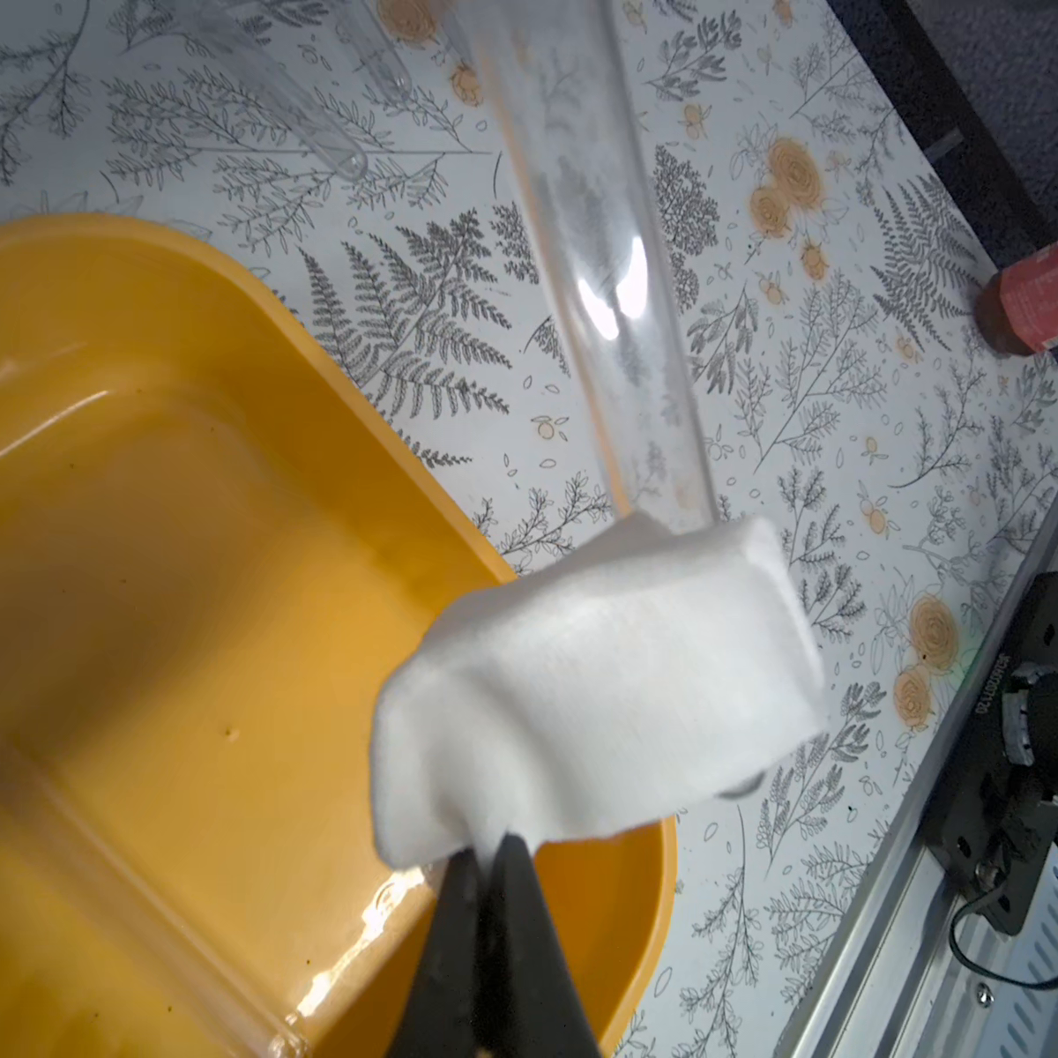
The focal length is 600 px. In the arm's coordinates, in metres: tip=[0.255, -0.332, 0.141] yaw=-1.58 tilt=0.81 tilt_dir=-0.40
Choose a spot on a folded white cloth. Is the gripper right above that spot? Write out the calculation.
Folded white cloth: pixel (598, 695)
Where the gripper would land: (349, 777)
Offset right in the image ≈ 0.010 m
Offset up in the image ≈ 0.024 m
Image right, in the arm's axes = (cos(yaw), sin(yaw)) = (cos(-1.58), sin(-1.58)) = (-0.009, -1.000)
Image up, in the arm's axes = (-sin(yaw), cos(yaw)) = (1.000, -0.009)
Move = offset right × image right + offset up × image up = 0.010 × (-0.009, -1.000) + 0.024 × (1.000, -0.009) = (0.024, -0.010) m
New position = tip + move = (0.255, -0.332) + (0.024, -0.010) = (0.279, -0.342) m
Distance to move = √(0.024² + (-0.010)²) = 0.026 m
Lined up (within 0.02 m)? 0.026 ≥ 0.02, so no
